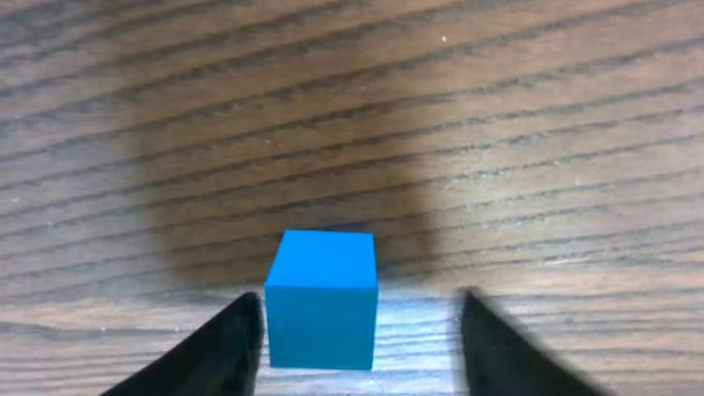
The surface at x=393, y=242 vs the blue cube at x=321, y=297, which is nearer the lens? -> It's the blue cube at x=321, y=297.
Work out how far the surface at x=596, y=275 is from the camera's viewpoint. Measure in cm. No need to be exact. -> Roughly 11 cm.
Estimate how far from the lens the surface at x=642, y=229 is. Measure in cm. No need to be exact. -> Maybe 11 cm.
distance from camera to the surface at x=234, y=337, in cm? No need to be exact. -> Somewhere near 8 cm.
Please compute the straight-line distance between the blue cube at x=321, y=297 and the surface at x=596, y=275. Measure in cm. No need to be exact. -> It comes to 9 cm.
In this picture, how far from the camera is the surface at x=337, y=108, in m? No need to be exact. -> Roughly 0.09 m from the viewpoint.
